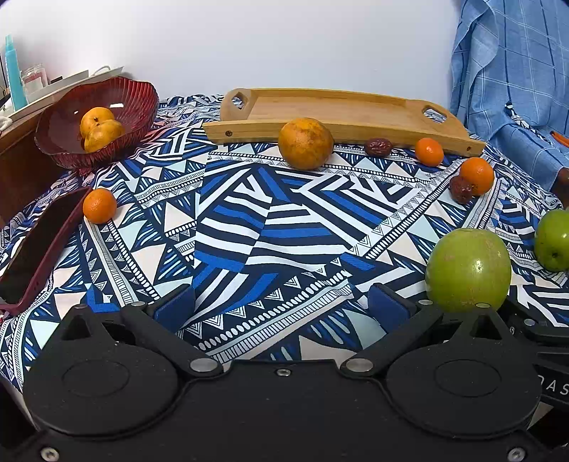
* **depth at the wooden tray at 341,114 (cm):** 38.2
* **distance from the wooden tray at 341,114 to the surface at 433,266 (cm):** 31.9
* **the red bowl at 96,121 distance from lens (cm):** 32.2
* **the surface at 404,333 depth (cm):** 7.2
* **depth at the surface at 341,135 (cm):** 29.0
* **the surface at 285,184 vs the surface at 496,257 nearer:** surface at 496,257
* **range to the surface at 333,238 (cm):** 18.6
